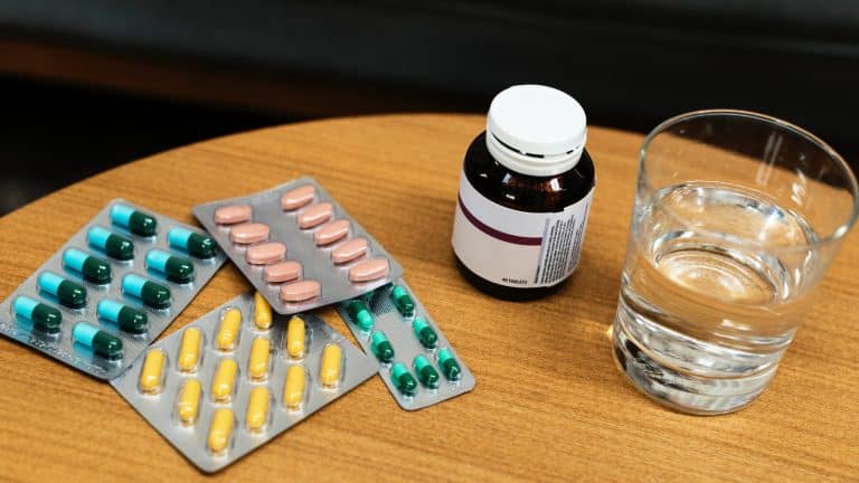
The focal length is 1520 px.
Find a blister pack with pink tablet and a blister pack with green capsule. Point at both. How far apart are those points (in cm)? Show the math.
Blister pack with pink tablet: pixel (299, 245), depth ~ 61.9 cm
Blister pack with green capsule: pixel (406, 347), depth ~ 59.1 cm
Difference in the image plane ~ 5.9 cm
Depth difference = 61.9 - 59.1 = 2.8 cm
Total distance = sqrt(difference in the image plane**2 + depth difference**2) = sqrt(5.9**2 + 2.8**2) = 6.5 cm
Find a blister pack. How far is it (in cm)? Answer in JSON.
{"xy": [241, 378], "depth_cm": 56.9}
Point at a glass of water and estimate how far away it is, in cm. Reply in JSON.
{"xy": [726, 254], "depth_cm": 57.9}
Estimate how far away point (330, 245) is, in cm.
62.1
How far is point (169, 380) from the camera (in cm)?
56.6
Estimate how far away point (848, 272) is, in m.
0.641
